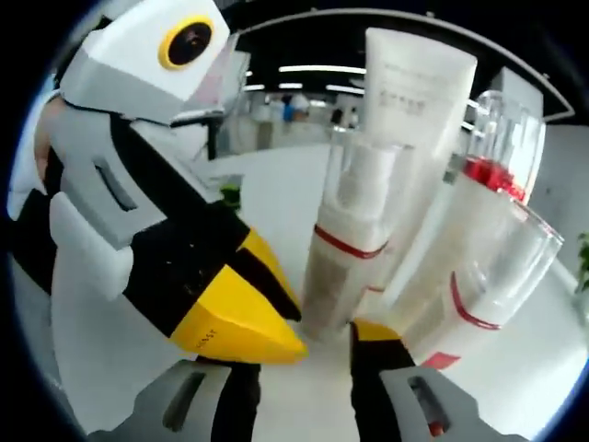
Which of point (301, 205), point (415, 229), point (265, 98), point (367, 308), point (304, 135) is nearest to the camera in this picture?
point (415, 229)

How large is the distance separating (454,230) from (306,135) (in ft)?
8.554

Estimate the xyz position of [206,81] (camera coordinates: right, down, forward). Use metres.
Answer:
(-0.294, -0.438, 0.393)

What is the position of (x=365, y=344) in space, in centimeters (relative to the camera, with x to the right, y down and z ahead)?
(2.6, 5.1, 7.4)

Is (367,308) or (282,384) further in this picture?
(367,308)

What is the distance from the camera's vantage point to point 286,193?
308 millimetres

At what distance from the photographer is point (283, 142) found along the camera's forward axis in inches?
98.85

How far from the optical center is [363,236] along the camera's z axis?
0.219ft

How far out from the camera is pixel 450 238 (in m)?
0.078

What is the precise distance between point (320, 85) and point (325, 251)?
14.542ft

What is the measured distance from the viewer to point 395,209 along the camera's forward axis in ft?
0.300

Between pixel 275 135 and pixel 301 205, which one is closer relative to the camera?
pixel 301 205

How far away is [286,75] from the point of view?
3.164 meters

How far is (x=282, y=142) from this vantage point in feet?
8.267

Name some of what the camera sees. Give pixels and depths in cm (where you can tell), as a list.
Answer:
- tube (414, 101): 6.7 cm
- red-banded bottle (492, 175)
- smaller bottle (488, 285)
- pump bottle (350, 249): 7.0 cm

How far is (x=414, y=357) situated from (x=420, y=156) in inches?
3.64

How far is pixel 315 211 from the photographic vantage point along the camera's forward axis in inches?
10.60

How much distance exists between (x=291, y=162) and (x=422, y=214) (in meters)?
0.446
